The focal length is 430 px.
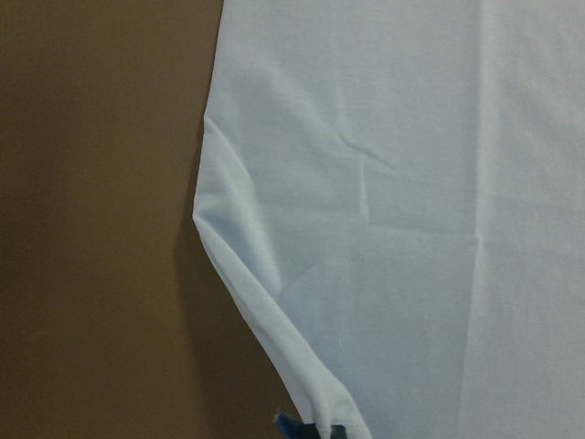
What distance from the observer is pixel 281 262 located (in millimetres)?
199

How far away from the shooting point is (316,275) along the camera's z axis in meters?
0.201

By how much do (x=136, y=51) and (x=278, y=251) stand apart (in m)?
0.119

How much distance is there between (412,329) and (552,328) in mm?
73

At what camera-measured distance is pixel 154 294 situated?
0.625ft

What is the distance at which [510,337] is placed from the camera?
8.20 inches

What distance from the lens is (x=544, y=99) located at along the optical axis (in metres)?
0.232

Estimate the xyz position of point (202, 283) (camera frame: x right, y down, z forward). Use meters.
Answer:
(-0.041, 0.028, 0.194)

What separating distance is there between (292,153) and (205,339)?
3.80 inches

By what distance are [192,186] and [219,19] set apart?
0.288 feet

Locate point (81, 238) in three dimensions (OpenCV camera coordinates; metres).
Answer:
(-0.095, 0.007, 0.190)

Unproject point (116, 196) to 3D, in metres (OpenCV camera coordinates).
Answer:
(-0.081, -0.012, 0.195)

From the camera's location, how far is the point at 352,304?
0.659 feet

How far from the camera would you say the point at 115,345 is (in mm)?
185

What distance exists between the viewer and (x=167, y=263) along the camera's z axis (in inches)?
7.61

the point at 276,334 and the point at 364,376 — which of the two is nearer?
the point at 276,334

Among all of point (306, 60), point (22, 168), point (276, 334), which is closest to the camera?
point (276, 334)

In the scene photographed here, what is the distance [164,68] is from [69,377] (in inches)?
5.80

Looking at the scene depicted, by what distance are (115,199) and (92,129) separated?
0.036 meters

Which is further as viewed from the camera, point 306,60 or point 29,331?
point 306,60

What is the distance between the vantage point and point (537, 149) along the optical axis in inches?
8.93

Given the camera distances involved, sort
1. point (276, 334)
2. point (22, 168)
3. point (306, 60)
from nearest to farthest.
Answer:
point (276, 334)
point (22, 168)
point (306, 60)

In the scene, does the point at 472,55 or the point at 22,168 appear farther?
the point at 472,55
